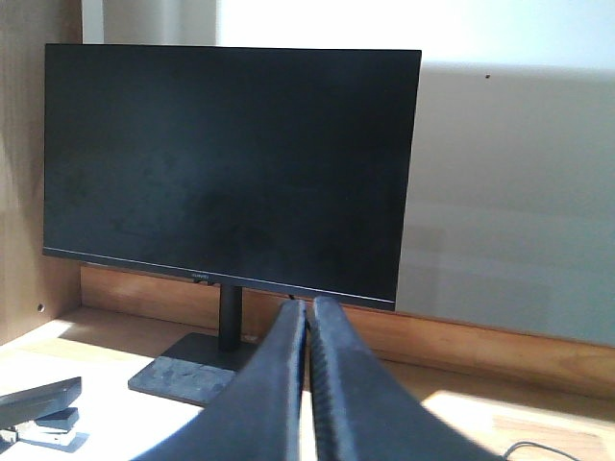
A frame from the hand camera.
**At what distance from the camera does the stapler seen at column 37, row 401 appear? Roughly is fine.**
20 in

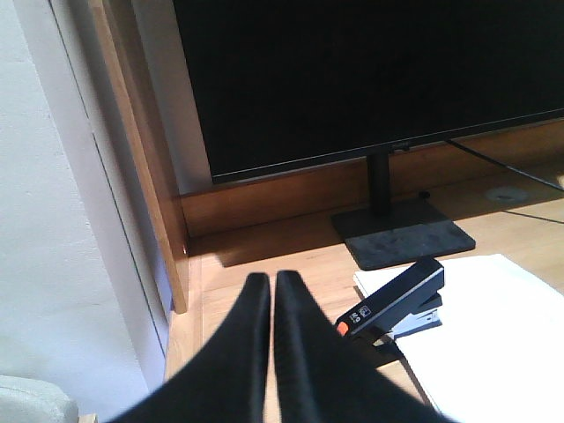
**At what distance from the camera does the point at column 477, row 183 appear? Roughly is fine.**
31 in

